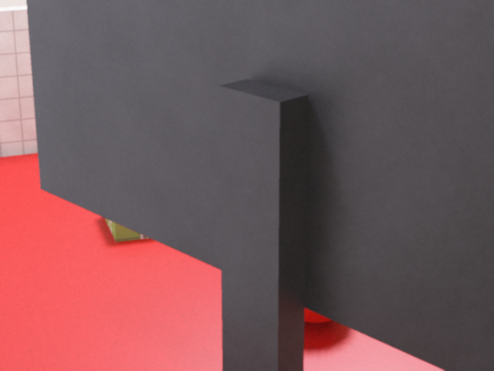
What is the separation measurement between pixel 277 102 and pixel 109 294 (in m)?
0.446

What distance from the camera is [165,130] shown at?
0.765 m

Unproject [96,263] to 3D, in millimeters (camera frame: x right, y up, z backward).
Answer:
(-156, -82, -1090)

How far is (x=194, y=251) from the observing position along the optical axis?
0.775m

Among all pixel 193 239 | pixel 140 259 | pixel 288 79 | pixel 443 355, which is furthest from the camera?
pixel 140 259

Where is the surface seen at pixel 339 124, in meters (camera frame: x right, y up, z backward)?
(0.056, 0.037, -0.636)

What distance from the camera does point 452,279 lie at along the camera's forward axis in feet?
1.969

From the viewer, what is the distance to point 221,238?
70.4 cm

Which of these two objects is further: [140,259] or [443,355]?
[140,259]

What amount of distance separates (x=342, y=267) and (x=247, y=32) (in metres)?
0.163

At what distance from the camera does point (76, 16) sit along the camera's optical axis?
81.3 cm

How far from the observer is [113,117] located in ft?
2.656

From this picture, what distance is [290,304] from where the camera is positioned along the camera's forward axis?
686mm

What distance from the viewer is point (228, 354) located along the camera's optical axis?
0.730m

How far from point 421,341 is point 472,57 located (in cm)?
17.8

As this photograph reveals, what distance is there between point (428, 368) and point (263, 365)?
0.234 meters

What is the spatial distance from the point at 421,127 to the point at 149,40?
0.246 m

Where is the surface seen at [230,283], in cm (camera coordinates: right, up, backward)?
(-1.1, -6.6, -70.9)

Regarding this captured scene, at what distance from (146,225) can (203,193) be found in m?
0.082

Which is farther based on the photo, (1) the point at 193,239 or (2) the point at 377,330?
(1) the point at 193,239

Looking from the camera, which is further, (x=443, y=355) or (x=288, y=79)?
(x=288, y=79)

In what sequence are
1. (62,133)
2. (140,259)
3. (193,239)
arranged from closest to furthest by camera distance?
(193,239), (62,133), (140,259)

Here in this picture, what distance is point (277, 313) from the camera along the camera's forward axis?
68.0 centimetres
